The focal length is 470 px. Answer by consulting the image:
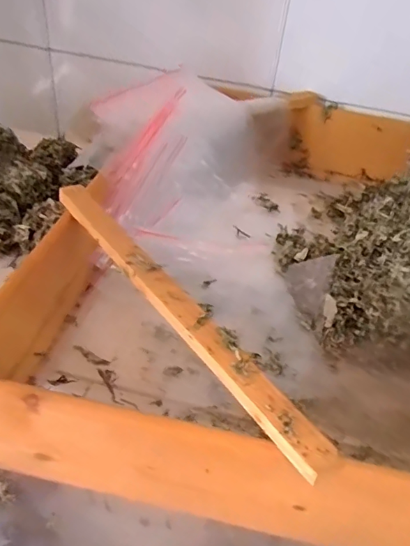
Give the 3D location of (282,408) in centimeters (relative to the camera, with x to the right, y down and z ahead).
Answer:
(3.8, 6.8, 22.7)

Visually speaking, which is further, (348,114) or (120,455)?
(348,114)

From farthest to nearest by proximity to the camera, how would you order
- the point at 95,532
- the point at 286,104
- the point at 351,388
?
the point at 95,532 > the point at 286,104 > the point at 351,388

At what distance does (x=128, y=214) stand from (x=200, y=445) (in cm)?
24.8

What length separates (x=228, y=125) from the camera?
525mm

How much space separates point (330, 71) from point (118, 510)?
818mm

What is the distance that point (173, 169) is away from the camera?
18.27 inches

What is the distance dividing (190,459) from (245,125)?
15.88 inches

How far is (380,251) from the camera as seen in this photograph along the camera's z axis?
0.408 m

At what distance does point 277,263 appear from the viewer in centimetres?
46.5

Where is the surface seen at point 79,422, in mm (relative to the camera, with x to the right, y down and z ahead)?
(-66, 79, 239)

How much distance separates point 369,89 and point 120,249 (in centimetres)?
53.4

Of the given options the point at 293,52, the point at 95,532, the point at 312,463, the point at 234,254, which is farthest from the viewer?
the point at 95,532

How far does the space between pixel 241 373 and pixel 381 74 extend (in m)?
0.591

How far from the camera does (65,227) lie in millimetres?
356

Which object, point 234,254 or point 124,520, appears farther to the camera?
point 124,520

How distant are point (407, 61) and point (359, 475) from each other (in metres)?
0.632

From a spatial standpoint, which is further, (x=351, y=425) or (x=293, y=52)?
(x=293, y=52)

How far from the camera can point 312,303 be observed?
0.425 m

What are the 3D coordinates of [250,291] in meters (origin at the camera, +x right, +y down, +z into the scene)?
(0.042, 0.018, 0.433)

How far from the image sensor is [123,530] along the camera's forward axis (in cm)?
85.0

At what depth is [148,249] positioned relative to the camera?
1.370 ft

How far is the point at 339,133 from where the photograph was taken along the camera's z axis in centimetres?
61.6
